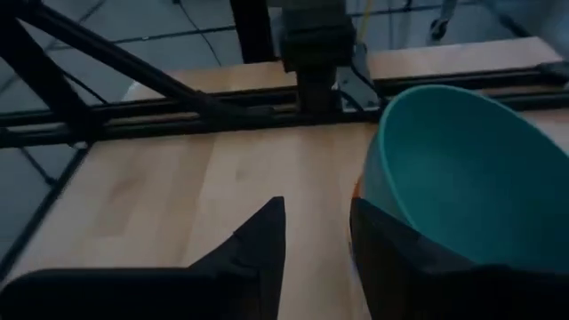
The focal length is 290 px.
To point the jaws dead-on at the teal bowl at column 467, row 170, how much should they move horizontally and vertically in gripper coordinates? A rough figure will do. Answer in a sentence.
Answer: It's 124 millimeters to the right and 26 millimeters down in the gripper's frame.
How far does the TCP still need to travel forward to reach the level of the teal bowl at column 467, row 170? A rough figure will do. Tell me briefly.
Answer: About 103 millimeters.
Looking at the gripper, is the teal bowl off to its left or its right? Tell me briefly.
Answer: I'm going with right.
